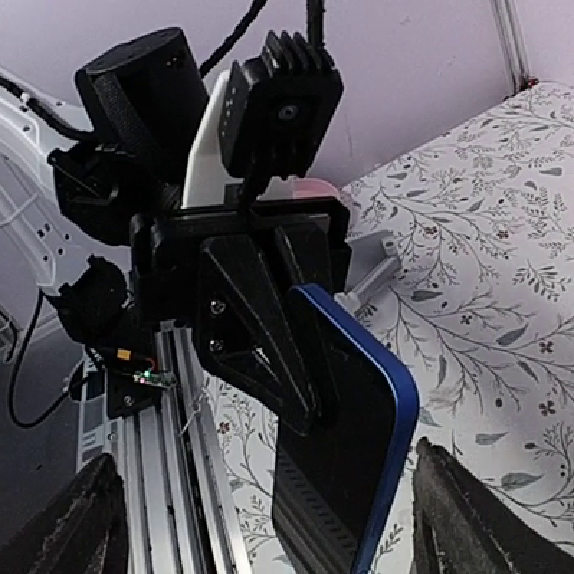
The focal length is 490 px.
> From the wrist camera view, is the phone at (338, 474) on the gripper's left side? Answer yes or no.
no
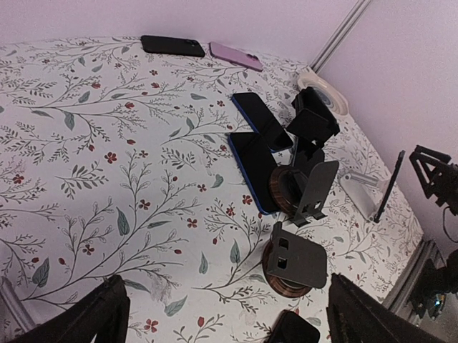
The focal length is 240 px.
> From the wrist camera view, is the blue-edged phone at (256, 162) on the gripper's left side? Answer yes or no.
no
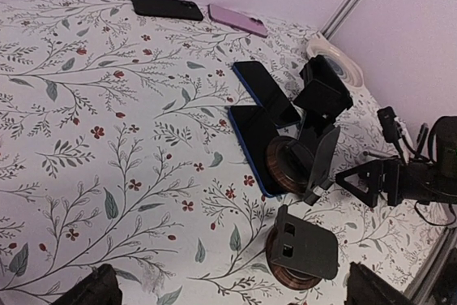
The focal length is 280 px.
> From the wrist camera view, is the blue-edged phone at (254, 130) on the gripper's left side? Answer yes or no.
no
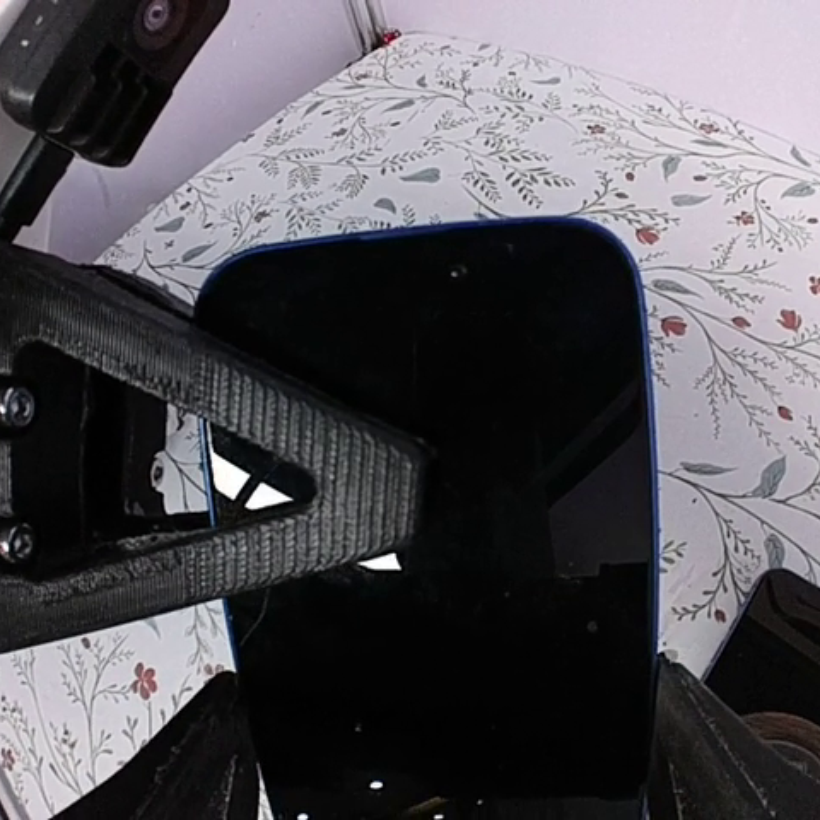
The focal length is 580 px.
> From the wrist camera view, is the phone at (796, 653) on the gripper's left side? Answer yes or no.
no
